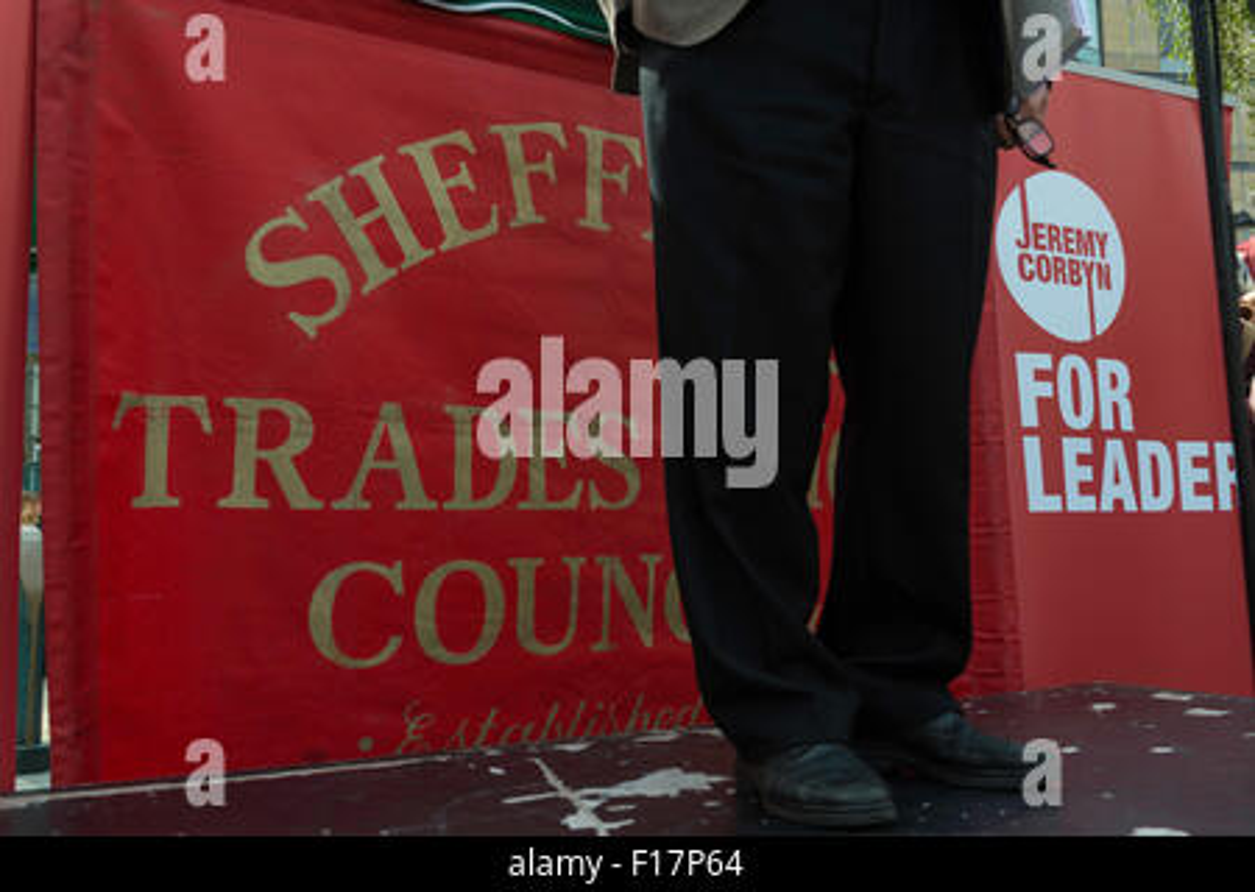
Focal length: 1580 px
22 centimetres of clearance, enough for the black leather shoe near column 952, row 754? Yes
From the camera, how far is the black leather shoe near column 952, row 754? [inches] Approx. 85.8 inches
